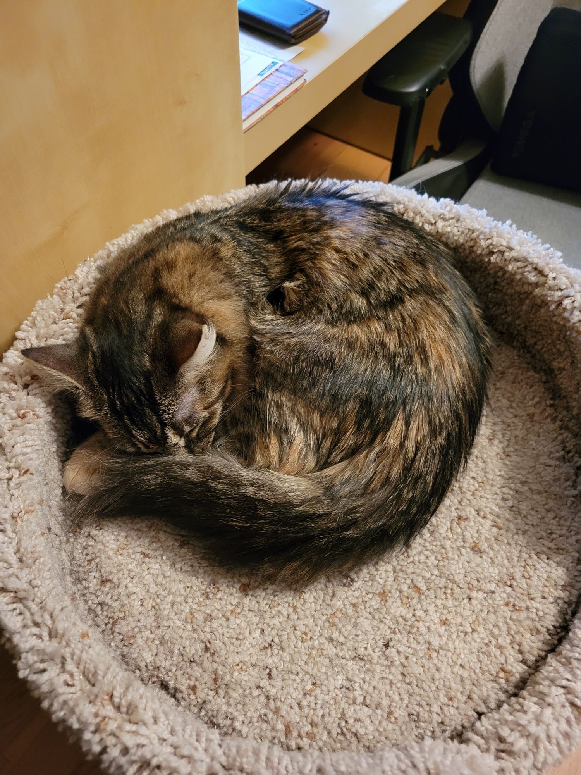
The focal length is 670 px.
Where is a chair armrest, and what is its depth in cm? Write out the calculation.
Position in the image: (419, 61)
Edges: (372, 98), (467, 21)
Span in the image = √((467 − 372)² + (98 − 21)²) = 122 px
True span ≈ 16.2 cm
Distance from the camera = focal length × true span / span in the image = 670 × 16.2 / 122 = 89.0 cm
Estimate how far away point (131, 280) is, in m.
0.67
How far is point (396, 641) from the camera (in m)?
0.64
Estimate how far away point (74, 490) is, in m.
0.67
